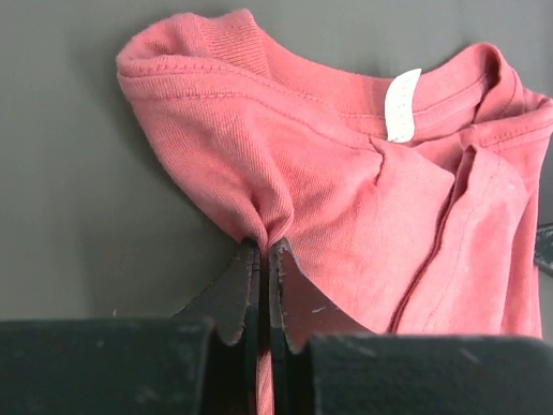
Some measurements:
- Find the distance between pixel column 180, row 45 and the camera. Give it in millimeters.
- 127 millimeters.
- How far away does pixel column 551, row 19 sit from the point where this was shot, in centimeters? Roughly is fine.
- 29 centimeters.
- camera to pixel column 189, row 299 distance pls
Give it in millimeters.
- 134 millimeters.
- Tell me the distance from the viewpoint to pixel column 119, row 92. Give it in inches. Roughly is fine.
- 5 inches.
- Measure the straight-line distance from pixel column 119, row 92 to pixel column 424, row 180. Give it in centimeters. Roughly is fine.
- 14 centimeters.
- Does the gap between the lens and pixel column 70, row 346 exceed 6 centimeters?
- No.
